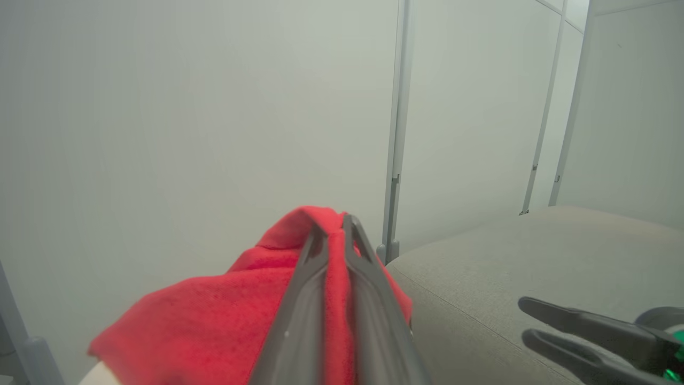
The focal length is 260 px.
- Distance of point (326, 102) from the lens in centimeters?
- Roughly 72 centimetres
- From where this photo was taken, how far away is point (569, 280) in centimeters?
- Roughly 51 centimetres
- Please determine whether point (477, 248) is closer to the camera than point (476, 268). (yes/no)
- No
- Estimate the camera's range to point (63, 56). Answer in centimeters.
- Roughly 42 centimetres
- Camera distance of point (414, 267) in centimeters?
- Roughly 62 centimetres
